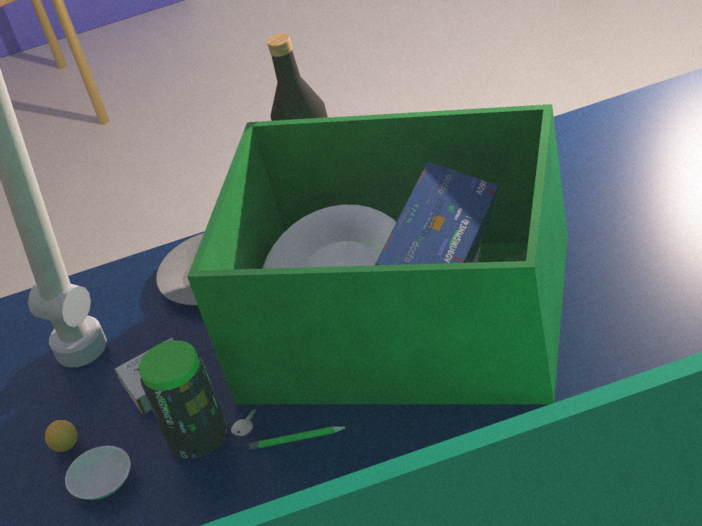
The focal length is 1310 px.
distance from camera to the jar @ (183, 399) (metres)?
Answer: 1.52 metres
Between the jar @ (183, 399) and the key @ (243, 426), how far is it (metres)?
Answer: 0.12 metres
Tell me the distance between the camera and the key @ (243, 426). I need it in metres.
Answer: 1.62 metres
